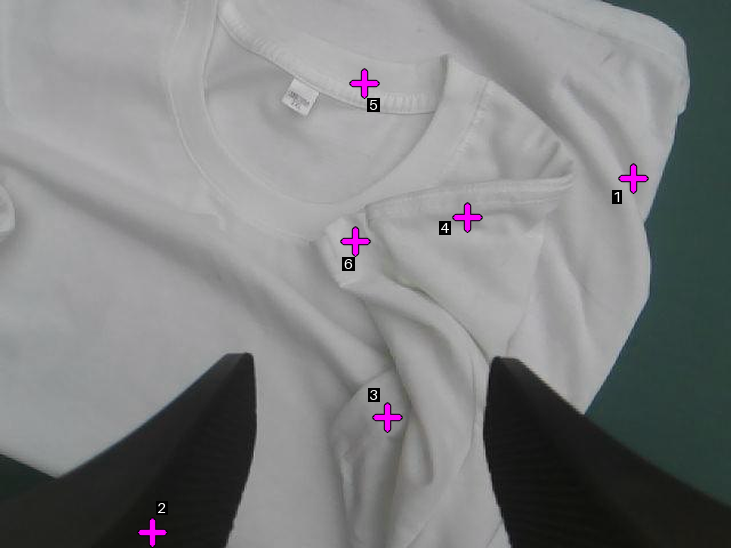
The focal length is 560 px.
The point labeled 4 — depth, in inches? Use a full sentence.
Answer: From where the picture was taken, the point labeled 4 is about 11.0 inches away.
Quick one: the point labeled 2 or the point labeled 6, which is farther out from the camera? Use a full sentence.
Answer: For the point labeled 6 versus the point labeled 2, the deeper object is the point labeled 6.
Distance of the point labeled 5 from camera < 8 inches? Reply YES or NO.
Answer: NO
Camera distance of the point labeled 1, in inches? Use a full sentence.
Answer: As far as I can tell, the point labeled 1 is 11.5 inches from the camera.
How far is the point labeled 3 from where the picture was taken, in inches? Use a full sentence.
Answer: Looking through the camera, the point labeled 3 is about 11.2 inches away.
